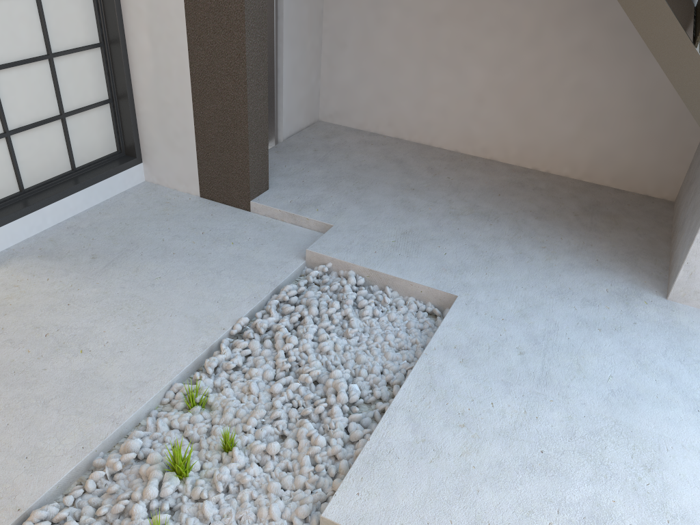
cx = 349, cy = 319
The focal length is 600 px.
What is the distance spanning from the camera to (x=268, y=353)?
2.20 m

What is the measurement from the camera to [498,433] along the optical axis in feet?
6.05

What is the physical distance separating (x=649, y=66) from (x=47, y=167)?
119 inches

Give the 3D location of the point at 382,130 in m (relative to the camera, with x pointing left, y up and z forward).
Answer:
(-0.21, 1.24, 3.94)

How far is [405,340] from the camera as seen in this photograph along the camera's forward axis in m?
2.31

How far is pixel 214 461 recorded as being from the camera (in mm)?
1780

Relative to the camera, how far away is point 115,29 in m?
2.80

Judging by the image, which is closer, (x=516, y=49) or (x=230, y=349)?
(x=230, y=349)

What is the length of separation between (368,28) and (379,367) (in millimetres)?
2433

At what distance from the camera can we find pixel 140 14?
2748 mm

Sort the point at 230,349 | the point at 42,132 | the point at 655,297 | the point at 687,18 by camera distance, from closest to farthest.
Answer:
the point at 230,349, the point at 655,297, the point at 42,132, the point at 687,18

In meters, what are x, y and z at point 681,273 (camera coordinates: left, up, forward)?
(-1.35, 0.19, 2.46)

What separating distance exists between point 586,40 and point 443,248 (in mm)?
1470

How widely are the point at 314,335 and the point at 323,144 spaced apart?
183 centimetres

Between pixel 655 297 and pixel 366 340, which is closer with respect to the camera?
pixel 366 340

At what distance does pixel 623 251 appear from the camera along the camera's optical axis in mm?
2865

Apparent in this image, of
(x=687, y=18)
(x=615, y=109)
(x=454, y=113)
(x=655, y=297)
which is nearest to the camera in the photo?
(x=655, y=297)

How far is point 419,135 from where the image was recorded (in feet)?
12.6

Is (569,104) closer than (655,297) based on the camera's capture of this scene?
No

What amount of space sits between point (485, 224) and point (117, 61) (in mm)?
1946

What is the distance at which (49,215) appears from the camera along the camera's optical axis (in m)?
2.77

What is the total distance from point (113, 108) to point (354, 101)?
1.56 m

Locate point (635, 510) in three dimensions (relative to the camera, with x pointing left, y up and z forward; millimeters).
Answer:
(-778, -522, 1646)
